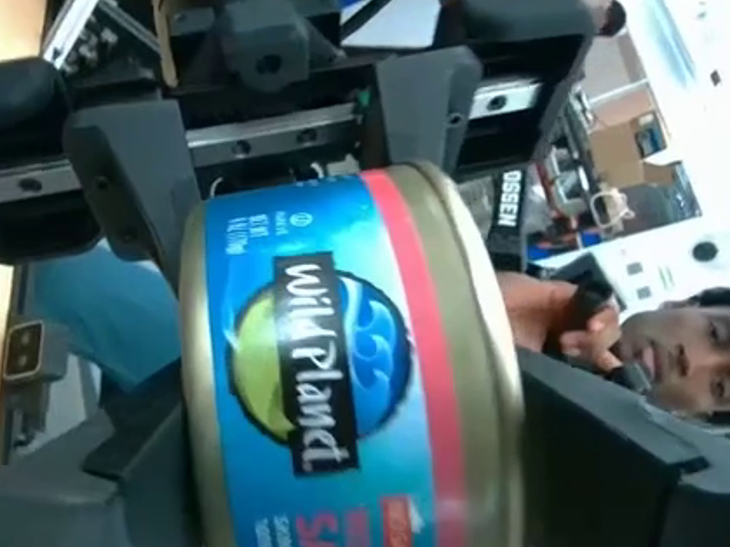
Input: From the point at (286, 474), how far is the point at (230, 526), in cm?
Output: 1.1 cm
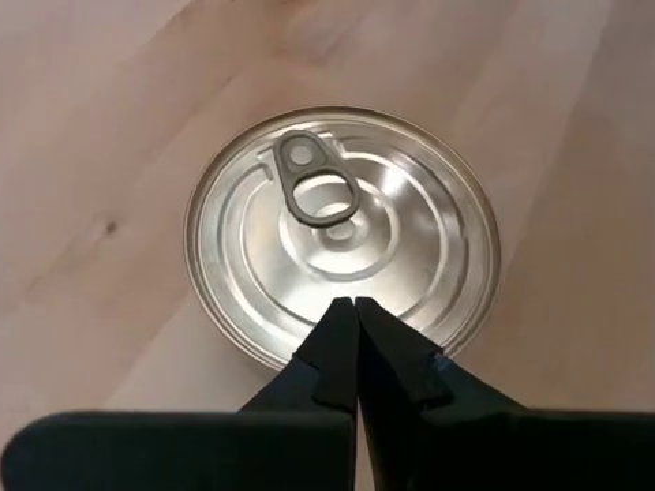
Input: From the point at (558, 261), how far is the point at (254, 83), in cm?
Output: 13.7 cm
